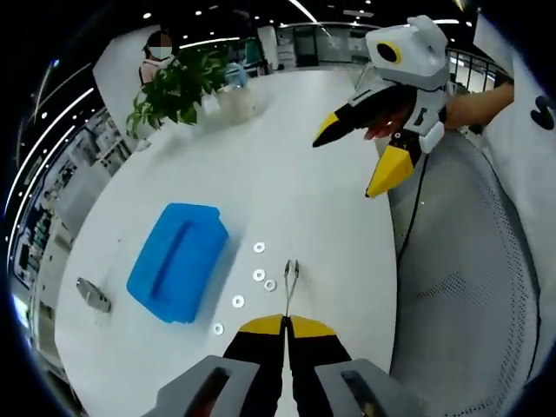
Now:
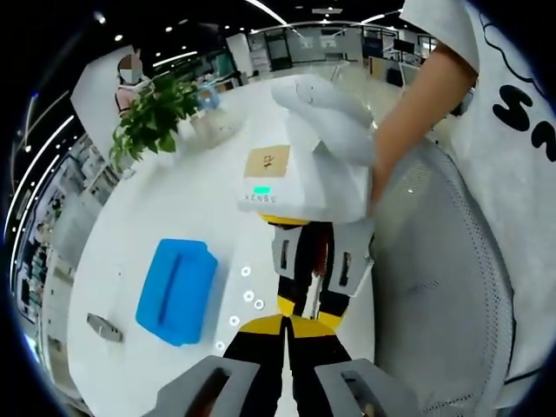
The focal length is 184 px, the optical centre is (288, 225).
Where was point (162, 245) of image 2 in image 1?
[168, 209]
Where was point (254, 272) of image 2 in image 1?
[269, 249]
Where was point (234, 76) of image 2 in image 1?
[260, 65]
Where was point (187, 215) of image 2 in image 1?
[200, 185]
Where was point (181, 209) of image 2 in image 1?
[195, 179]
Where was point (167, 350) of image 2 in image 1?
[157, 326]
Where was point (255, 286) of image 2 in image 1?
[268, 265]
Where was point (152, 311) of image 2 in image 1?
[146, 281]
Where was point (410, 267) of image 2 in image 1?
[434, 264]
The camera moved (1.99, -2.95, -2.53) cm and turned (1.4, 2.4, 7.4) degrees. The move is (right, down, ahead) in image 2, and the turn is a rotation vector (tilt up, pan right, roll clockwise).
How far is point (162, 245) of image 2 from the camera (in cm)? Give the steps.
Same point in image 1: (168, 209)
Lens distortion: too large to triangulate
Depth ≈ 28.6 cm
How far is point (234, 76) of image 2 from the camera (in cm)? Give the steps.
Same point in image 1: (260, 65)
Lens distortion: too large to triangulate
Depth ≈ 133.7 cm
